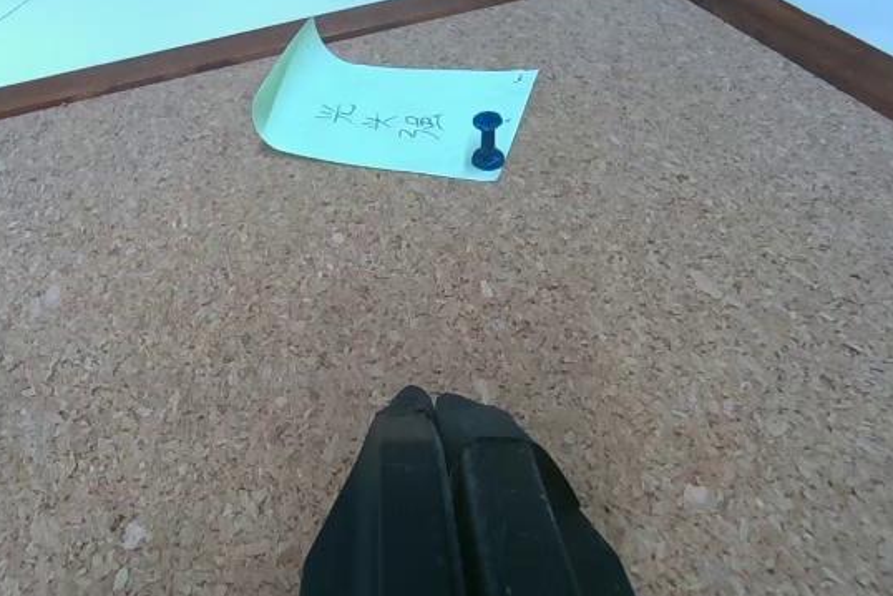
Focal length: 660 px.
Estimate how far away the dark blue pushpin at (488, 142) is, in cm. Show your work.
True size ≈ 1.4 cm
Edge pixels: (488, 112), (488, 170)
Size in the image = 170 − 112 = 58 px
Depth = focal length × true size / size in the image = 660 × 1.4 / 58 = 15.9 cm
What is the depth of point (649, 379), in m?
0.113
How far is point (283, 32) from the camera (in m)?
0.221
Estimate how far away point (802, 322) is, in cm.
11.8
